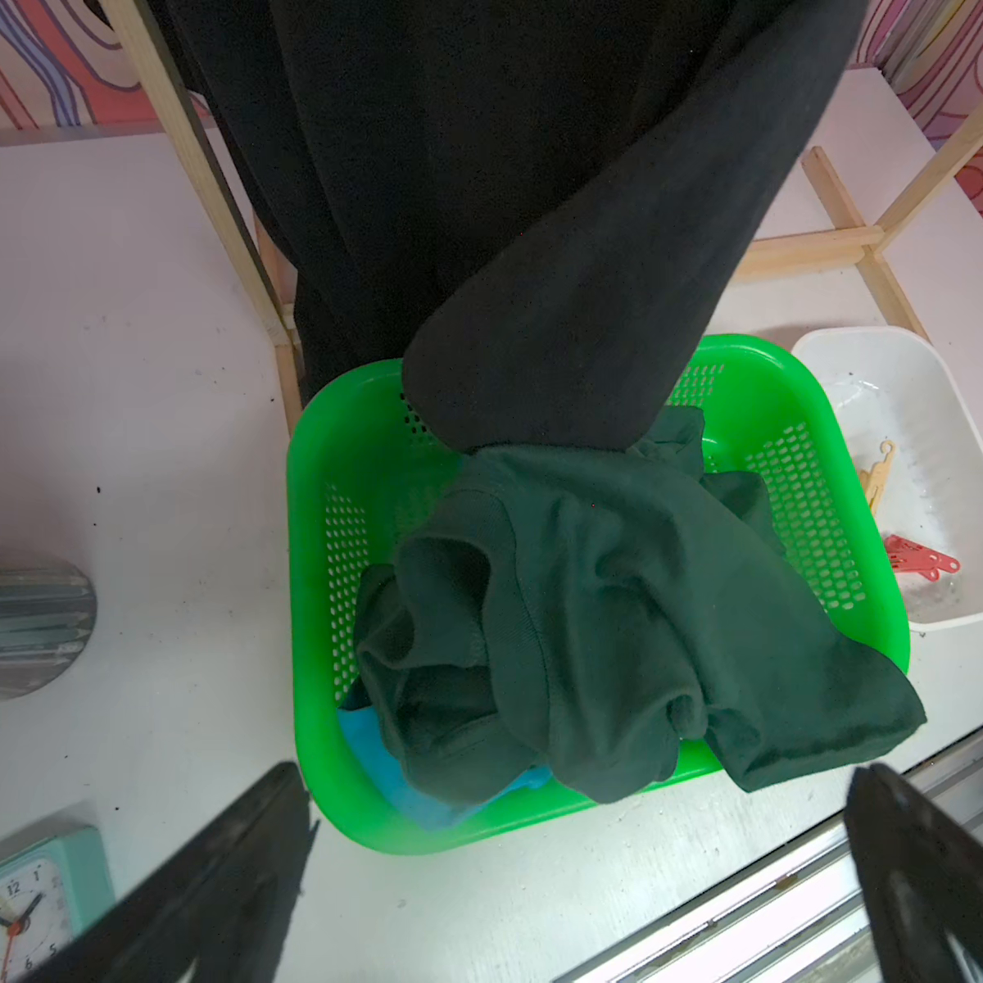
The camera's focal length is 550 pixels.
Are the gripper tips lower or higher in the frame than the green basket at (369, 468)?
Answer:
lower
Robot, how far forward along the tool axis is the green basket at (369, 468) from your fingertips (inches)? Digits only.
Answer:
12
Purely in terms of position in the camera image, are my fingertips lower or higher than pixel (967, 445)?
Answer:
lower
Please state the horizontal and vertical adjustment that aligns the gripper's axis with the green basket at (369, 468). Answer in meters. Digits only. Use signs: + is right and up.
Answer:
[-0.14, -0.08]
